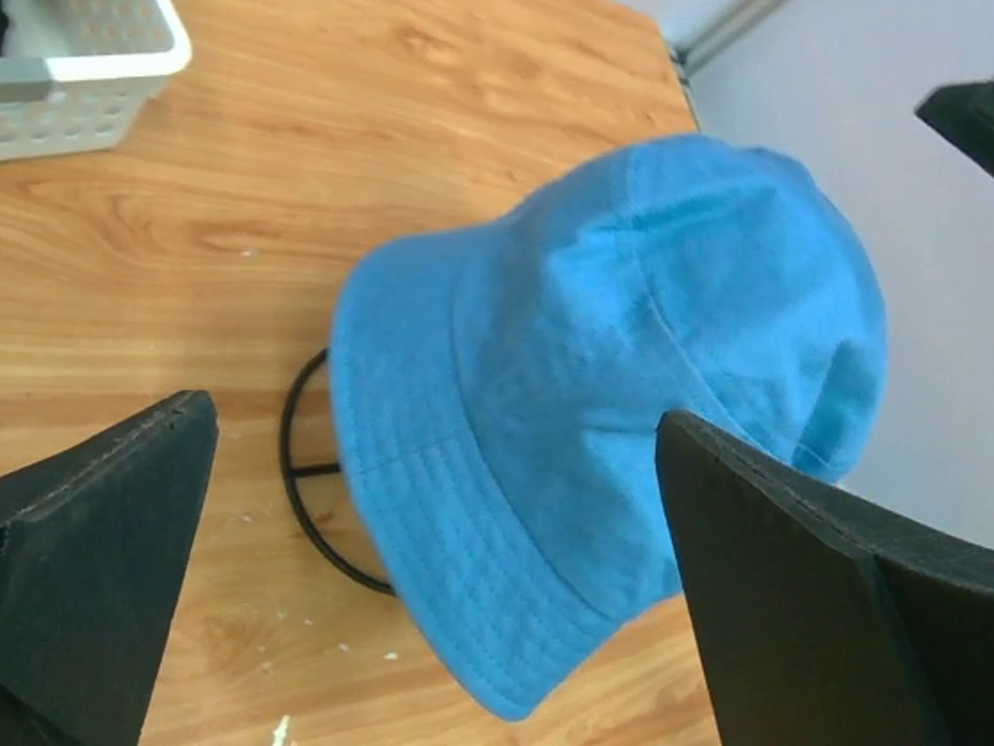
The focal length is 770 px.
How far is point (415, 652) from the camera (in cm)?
37.6
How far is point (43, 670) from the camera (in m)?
0.087
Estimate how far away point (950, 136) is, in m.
0.290
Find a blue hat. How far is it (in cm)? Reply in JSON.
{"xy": [663, 292], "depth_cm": 24.0}
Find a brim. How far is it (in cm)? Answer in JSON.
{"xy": [512, 631], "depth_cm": 25.8}
